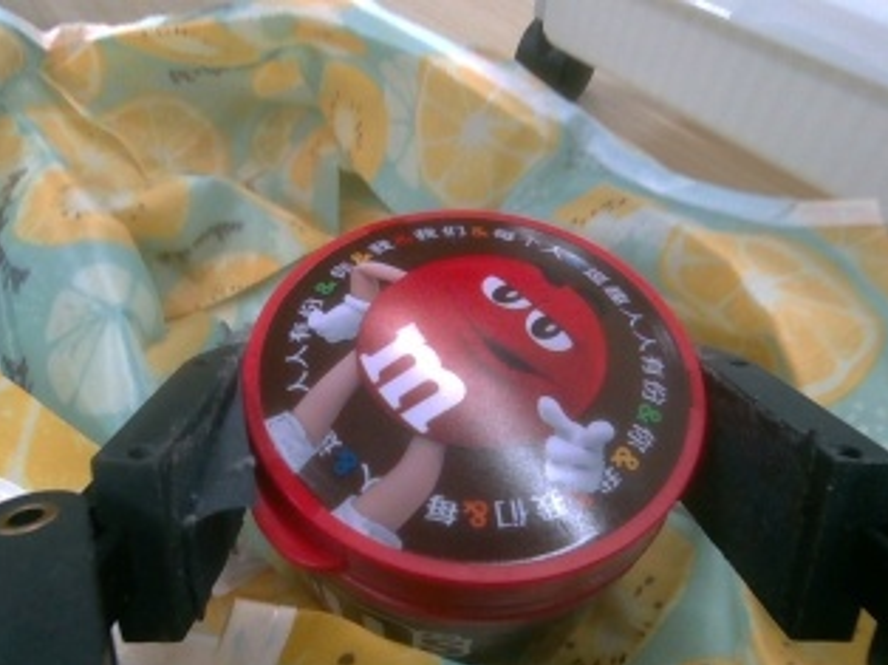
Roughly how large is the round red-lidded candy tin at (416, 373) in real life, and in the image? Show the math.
True span ≈ 6.3 cm
Edge pixels: (306, 263), (618, 575)
Span in pixels = sqrt((618 - 306)^2 + (575 - 263)^2) = 441 px
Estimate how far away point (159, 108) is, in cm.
23.9
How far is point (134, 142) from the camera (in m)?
0.234
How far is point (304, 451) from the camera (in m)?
0.077
